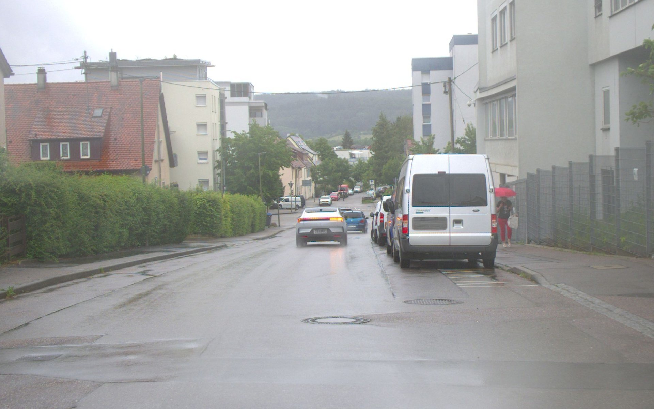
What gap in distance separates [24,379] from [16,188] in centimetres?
1863

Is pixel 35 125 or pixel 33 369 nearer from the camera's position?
pixel 33 369

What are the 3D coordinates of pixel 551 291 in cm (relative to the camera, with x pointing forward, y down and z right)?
(1721, 133, 334)

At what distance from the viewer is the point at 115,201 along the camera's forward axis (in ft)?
113

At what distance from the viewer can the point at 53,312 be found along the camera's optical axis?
54.0 ft

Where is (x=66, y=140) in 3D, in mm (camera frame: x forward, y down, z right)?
(67071, -3395, -14858)

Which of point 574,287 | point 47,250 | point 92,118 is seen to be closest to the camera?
point 574,287

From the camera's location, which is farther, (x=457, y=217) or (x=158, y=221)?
(x=158, y=221)

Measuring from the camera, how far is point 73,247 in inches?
1158

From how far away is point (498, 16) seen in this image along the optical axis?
57421 mm

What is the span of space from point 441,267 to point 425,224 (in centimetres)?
157

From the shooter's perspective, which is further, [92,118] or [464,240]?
[92,118]

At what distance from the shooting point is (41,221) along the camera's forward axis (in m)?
28.1

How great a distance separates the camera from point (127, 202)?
35820mm

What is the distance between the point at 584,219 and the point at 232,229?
3938 centimetres

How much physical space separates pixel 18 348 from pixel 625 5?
1242 inches

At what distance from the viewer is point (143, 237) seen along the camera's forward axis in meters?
39.5

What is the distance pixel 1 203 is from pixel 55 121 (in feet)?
149

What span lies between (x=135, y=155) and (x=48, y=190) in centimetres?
3922

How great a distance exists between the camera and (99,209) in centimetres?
3172

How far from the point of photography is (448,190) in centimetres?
2314

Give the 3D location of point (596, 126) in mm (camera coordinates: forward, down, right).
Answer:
(44433, -2800, 10330)

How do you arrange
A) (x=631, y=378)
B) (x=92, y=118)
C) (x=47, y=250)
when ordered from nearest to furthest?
(x=631, y=378)
(x=47, y=250)
(x=92, y=118)
